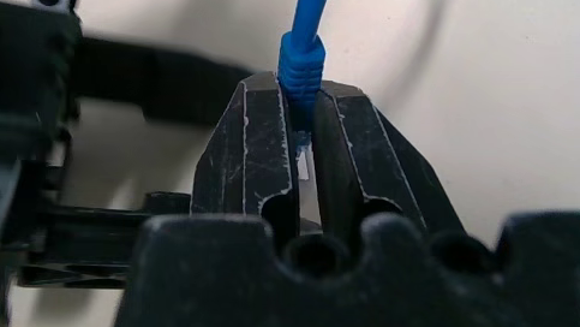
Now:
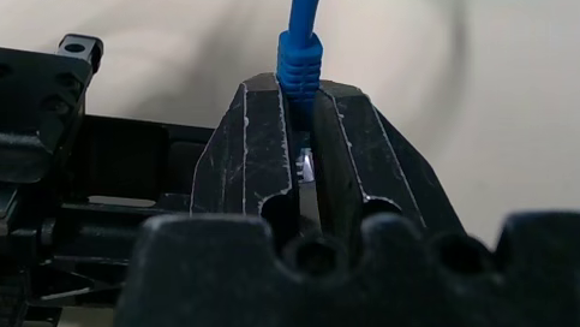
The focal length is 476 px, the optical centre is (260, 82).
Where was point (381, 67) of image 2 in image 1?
[424, 37]
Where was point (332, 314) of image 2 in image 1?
on the gripper
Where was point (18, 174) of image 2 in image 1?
moved
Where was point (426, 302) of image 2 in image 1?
on the gripper
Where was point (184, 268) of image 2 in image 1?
on the gripper
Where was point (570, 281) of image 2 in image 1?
on the gripper
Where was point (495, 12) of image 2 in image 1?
out of view
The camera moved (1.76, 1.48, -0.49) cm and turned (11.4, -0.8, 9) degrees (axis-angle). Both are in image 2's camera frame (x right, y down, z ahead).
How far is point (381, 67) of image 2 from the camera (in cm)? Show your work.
In image 1: (424, 37)
Lens distortion: small
Without the rotation = (424, 37) rotated by (-11.4, 0.8, -9) degrees = (429, 106)
Disparity in x = 429 − 381 = 48 px
Pixels from centre = 429 − 260 = 169 px
Depth = (focal length × move right − pixels from centre × move ahead) / disparity = (476 × 1.76 − 169 × (-0.49)) / 48 = (837.76 − (-82.81)) / 48 = 920.57 / 48 = 19.2 cm
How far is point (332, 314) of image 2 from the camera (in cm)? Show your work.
In image 1: it moves with the camera, so can't triangulate
Depth by eye ≈ 4.9 cm
